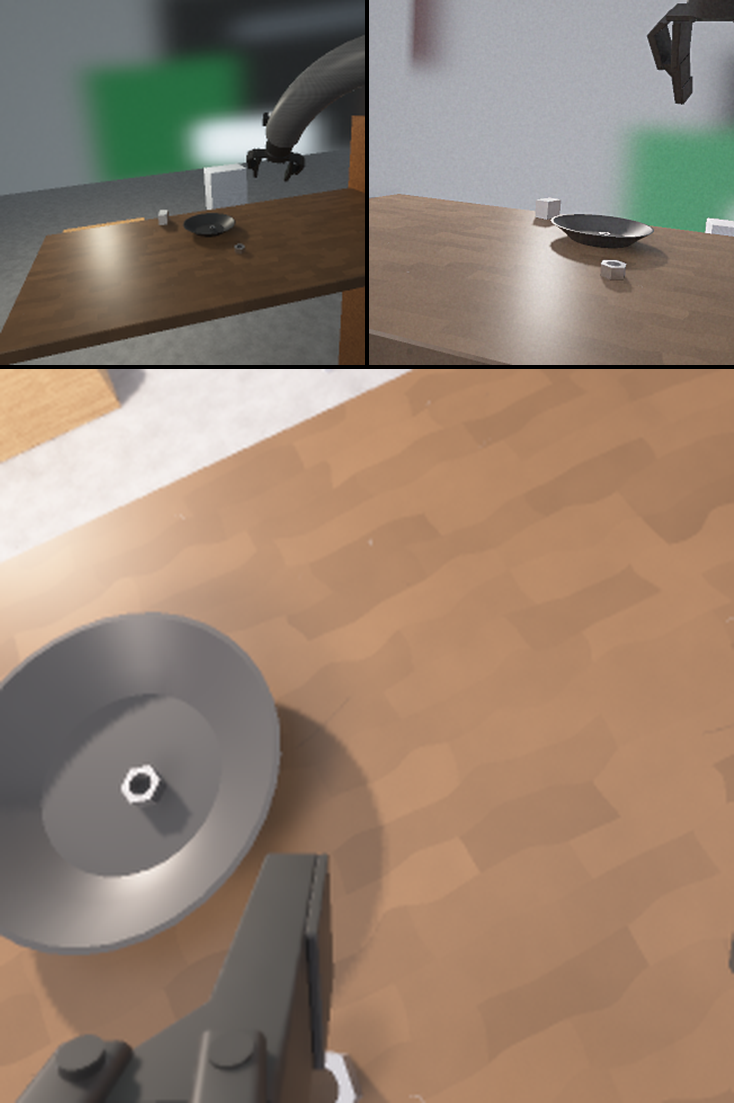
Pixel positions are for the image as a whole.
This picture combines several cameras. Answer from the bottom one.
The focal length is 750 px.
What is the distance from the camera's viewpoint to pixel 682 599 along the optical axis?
34.3cm

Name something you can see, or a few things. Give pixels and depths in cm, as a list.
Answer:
- plate (70, 766): 37.1 cm
- nut (343, 1096): 28.7 cm

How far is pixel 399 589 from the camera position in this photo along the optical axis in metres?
0.375

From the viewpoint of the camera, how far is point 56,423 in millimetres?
1776

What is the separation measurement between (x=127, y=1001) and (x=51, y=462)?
1766 millimetres

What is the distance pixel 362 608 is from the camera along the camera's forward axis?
375mm

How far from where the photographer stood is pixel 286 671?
371 mm

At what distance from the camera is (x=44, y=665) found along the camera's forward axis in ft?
1.226

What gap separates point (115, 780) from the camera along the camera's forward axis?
0.363 metres

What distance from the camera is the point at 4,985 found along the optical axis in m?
0.343

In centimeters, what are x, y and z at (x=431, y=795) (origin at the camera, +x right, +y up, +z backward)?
(2.9, -2.5, -33.4)

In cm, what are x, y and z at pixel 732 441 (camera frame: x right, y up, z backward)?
(18.7, 15.1, -36.7)
